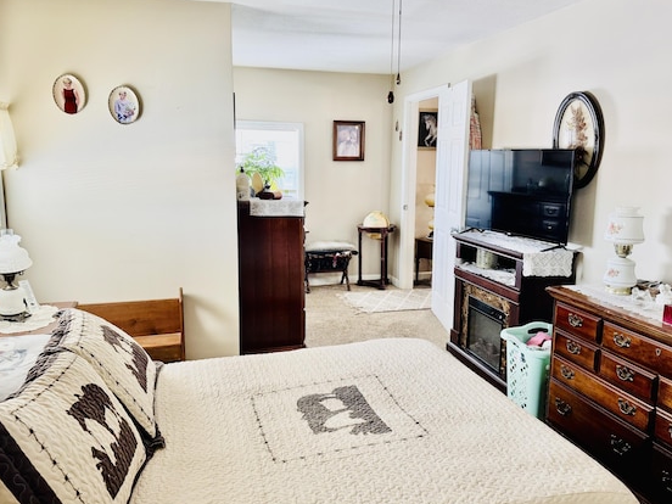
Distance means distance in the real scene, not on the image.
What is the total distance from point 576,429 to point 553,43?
2417mm

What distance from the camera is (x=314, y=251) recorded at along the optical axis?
18.7 ft

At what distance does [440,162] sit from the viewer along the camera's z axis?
4614 millimetres

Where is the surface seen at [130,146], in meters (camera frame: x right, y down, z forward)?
(-1.32, -0.68, 3.18)

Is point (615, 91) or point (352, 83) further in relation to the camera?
point (352, 83)

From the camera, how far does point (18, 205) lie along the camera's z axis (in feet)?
10.2

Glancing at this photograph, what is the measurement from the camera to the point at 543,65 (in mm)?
3366

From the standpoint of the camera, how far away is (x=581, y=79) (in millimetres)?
3041

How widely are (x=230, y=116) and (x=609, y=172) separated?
7.80 feet

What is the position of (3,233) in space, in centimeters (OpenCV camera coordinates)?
(-173, -10, 259)

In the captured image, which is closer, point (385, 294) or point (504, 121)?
point (504, 121)

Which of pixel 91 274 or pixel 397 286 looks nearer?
pixel 91 274

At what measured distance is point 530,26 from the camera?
136 inches

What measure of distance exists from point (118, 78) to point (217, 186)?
35.1 inches

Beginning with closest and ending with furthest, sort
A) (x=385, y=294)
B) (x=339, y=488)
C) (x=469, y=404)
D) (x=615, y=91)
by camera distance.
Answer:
(x=339, y=488) < (x=469, y=404) < (x=615, y=91) < (x=385, y=294)

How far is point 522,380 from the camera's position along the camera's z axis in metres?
2.93

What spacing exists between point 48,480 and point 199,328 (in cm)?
248

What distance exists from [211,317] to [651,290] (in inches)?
105

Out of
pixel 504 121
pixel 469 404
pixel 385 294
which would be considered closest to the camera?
pixel 469 404

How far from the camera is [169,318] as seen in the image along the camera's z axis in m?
3.42

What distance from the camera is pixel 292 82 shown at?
5688mm

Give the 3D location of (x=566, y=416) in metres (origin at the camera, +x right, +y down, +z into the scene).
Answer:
(1.17, 0.83, 2.52)

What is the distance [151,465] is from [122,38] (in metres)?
2.66
